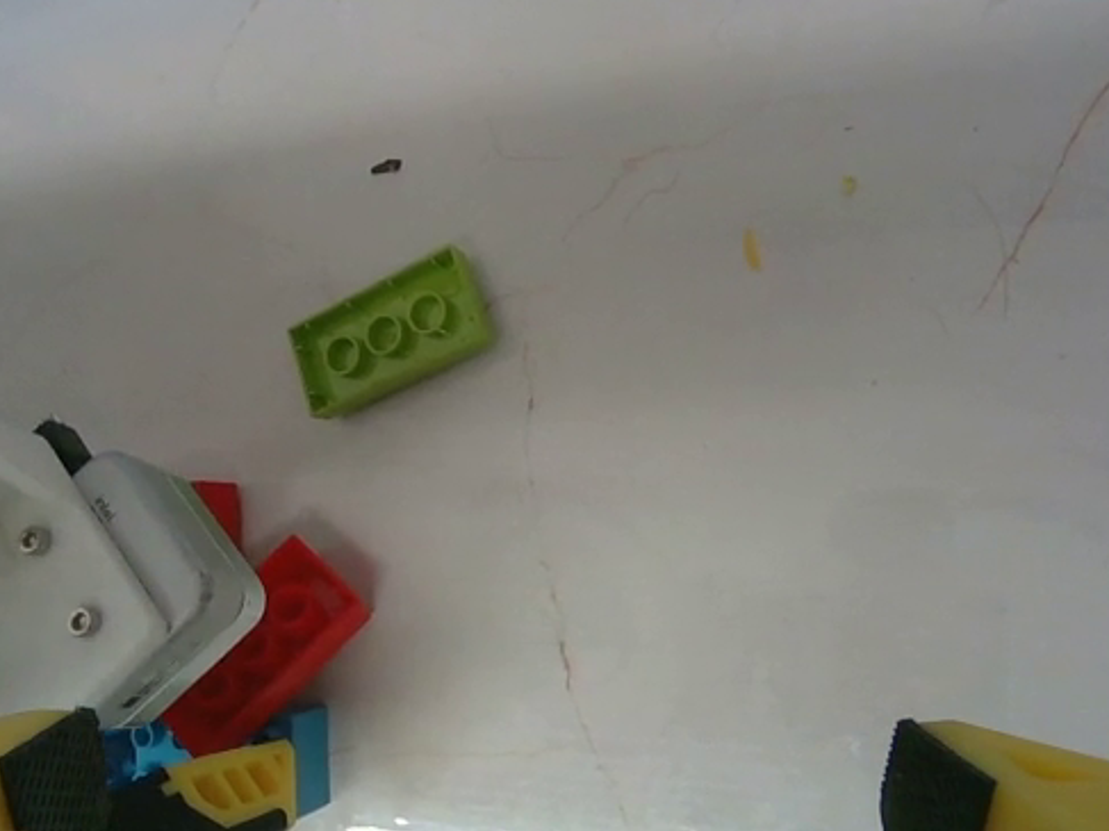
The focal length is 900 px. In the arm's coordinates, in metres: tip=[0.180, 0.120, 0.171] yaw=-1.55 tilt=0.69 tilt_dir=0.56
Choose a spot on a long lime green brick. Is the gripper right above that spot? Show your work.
Long lime green brick: at (420, 319)
Spot straight below the gripper: (727, 628)
Gap right in the image: about -0.089 m
Gap up in the image: about 0.092 m
Image right, in the arm's axes = (cos(yaw), sin(yaw)) = (cos(-1.55), sin(-1.55)) = (0.021, -1.000)
Image up, in the arm's axes = (-sin(yaw), cos(yaw)) = (1.000, 0.021)
Move = gap right * image right + gap up * image up = -0.089 * (0.021, -1.000) + 0.092 * (1.000, 0.021) = (0.090, 0.091) m
New position = tip + move = (0.180, 0.120) + (0.090, 0.091) = (0.270, 0.211) m
Length of the move = sqrt(0.090^2 + 0.091^2) = 0.128 m
Lined up (within 0.02 m)? 0.128 >= 0.02, so no
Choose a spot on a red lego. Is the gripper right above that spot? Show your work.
Red lego: at (313, 611)
Spot straight below the gripper: (727, 628)
Gap right in the image: about -0.117 m
Gap up in the image: about 0.002 m
Image right, in the arm's axes = (cos(yaw), sin(yaw)) = (cos(-1.55), sin(-1.55)) = (0.021, -1.000)
Image up, in the arm's axes = (-sin(yaw), cos(yaw)) = (1.000, 0.021)
Move = gap right * image right + gap up * image up = -0.117 * (0.021, -1.000) + 0.002 * (1.000, 0.021) = (0.000, 0.117) m
New position = tip + move = (0.180, 0.120) + (0.000, 0.117) = (0.180, 0.237) m
Length of the move = sqrt(0.000^2 + 0.117^2) = 0.117 m
Lined up (within 0.02 m)? 0.117 >= 0.02, so no
